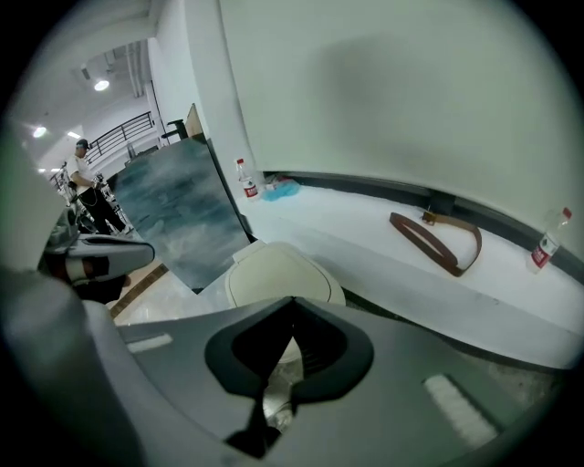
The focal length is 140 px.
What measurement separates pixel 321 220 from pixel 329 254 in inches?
4.74

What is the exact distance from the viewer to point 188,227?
0.620 metres

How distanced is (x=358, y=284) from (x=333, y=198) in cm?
36.3

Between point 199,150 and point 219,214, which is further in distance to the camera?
point 219,214

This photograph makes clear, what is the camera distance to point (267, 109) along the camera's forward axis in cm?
50.1

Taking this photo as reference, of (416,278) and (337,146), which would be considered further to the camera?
(337,146)

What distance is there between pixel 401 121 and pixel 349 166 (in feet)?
0.725

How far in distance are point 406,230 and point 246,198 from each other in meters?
0.765

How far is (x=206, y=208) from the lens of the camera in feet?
2.193

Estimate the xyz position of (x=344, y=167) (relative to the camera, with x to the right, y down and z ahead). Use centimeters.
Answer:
(18.7, -22.2, 45.7)

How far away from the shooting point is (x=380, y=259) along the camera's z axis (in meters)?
0.321

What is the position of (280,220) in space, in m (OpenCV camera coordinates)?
(-0.050, -0.034, 0.552)

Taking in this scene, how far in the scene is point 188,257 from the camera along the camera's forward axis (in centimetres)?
65.5

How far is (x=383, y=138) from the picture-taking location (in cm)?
31.6

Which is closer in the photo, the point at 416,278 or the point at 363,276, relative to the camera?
the point at 416,278

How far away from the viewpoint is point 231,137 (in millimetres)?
631

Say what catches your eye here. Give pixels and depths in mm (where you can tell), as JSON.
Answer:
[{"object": "belt", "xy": [439, 239]}, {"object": "ledge", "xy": [366, 247], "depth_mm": 336}]

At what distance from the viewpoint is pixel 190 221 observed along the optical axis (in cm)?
61.9
